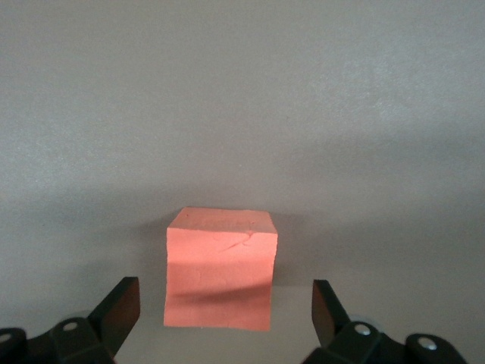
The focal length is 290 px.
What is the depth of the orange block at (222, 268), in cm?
16.6
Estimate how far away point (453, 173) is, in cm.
21.6
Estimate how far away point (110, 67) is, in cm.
20.3
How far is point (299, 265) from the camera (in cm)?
22.3
